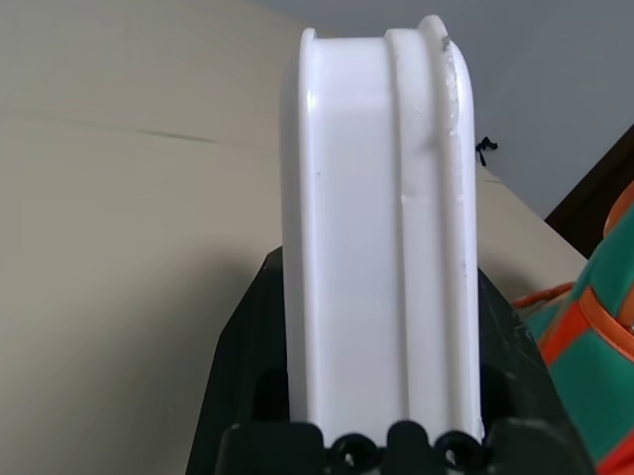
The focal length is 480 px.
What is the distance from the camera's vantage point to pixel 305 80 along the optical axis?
0.237 ft

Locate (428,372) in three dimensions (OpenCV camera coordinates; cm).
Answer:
(1.6, 2.0, 6.9)

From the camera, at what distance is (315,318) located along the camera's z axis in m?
0.070

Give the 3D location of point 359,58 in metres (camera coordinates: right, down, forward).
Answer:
(0.007, -0.028, 0.074)

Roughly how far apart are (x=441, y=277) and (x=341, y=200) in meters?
0.019

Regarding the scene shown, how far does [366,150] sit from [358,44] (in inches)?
0.71

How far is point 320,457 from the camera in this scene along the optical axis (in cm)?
6.1

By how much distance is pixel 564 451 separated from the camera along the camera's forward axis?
59 mm

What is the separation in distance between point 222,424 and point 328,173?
1.59 inches

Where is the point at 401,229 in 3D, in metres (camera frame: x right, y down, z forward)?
(0.013, -0.001, 0.071)

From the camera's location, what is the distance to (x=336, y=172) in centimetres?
7.1

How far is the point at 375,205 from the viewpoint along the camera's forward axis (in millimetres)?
71

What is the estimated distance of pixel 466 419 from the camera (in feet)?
0.226

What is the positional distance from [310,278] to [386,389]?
20mm

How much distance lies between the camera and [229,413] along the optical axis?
0.235ft

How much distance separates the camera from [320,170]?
7.1 centimetres

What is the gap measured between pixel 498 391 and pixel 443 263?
0.023 m
